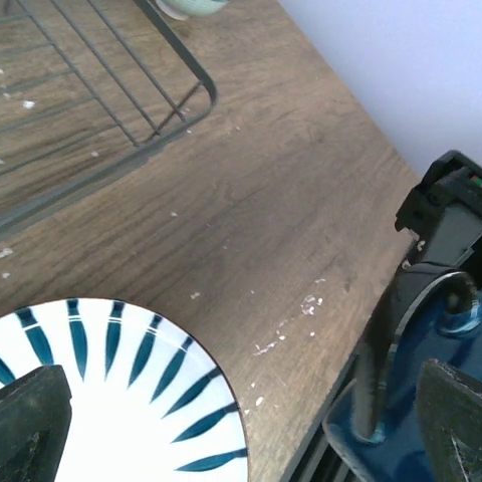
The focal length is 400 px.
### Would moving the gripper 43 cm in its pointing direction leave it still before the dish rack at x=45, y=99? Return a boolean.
False

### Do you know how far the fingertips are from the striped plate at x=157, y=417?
About 17.9 cm

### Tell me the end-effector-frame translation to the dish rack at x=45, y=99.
17.0 cm left / 4.3 cm up / 28.9 cm forward

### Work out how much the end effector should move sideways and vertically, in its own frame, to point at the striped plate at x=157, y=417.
5.3 cm left / 13.2 cm down

